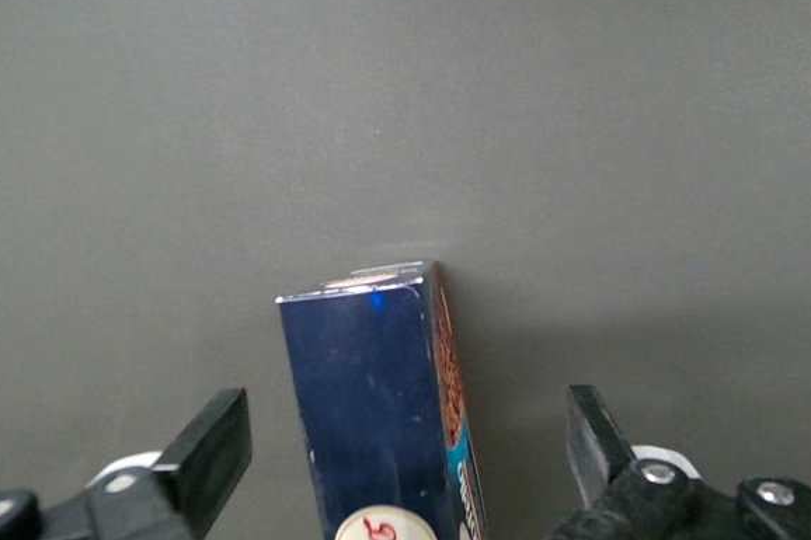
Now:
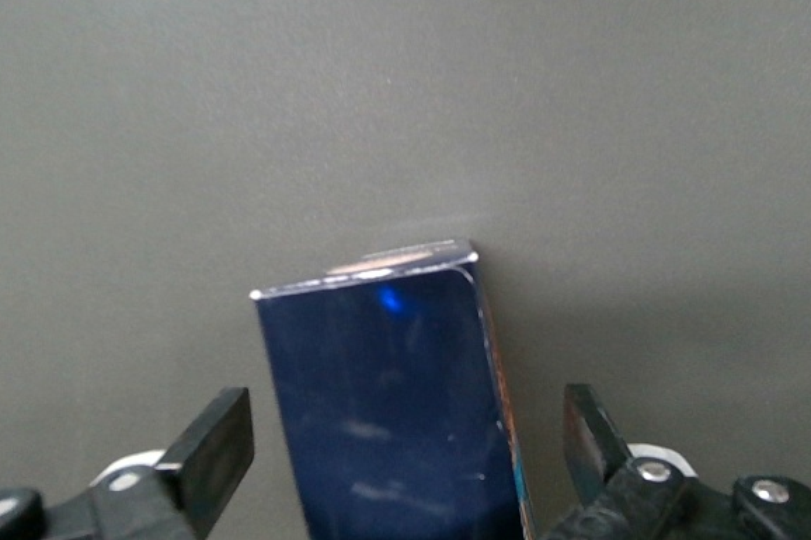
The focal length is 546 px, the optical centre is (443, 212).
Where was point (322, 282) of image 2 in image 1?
[322, 293]
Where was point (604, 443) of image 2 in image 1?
on the gripper
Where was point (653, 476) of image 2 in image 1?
on the gripper
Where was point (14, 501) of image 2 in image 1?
on the gripper
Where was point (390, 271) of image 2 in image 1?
[366, 285]
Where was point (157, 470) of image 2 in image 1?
on the gripper
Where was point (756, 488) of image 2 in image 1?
on the gripper
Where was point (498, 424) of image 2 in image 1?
[434, 391]
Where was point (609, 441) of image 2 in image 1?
on the gripper
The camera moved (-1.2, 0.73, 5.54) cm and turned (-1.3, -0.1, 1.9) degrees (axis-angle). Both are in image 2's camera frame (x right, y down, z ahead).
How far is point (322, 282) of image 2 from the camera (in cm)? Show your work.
Same point in image 1: (322, 293)
Lens distortion: small
Without the rotation = (322, 293) rotated by (1.3, 0.1, -1.9) degrees = (326, 284)
Disparity in x = 326 - 322 = 4 px, too small to triangulate
Depth ≈ 11.6 cm
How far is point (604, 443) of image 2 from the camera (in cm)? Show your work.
Same point in image 1: it moves with the camera, so can't triangulate
Depth ≈ 11.4 cm
